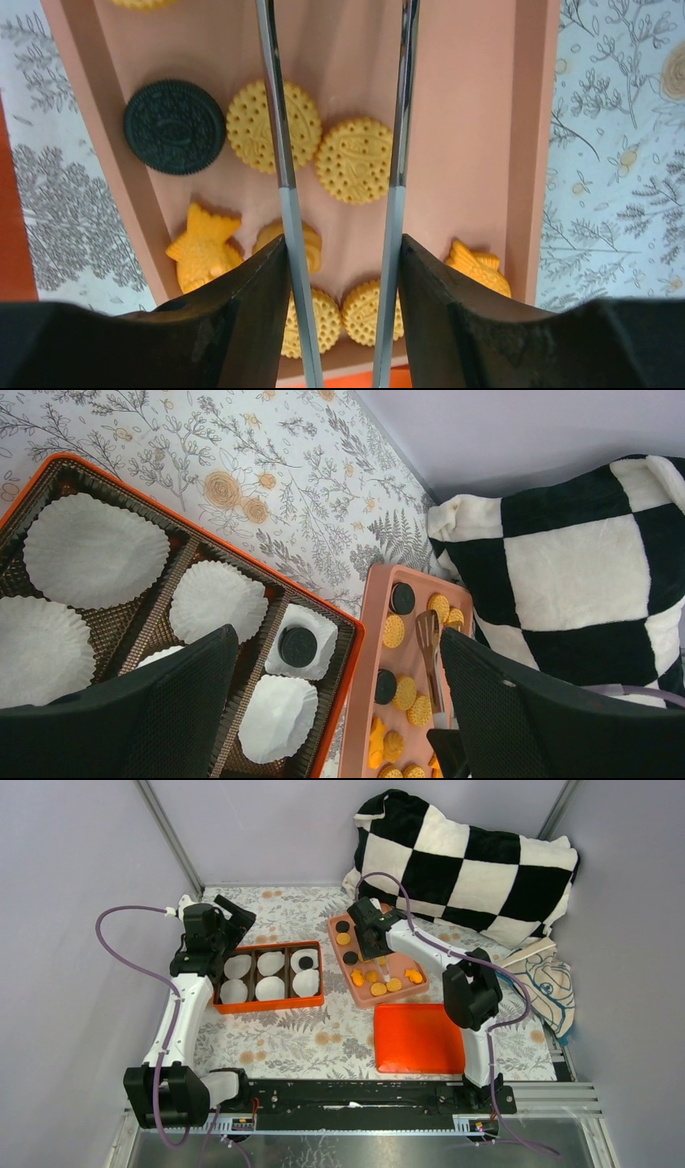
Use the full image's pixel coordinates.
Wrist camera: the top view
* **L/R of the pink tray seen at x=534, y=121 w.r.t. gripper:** right
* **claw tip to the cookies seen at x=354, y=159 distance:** 5 cm
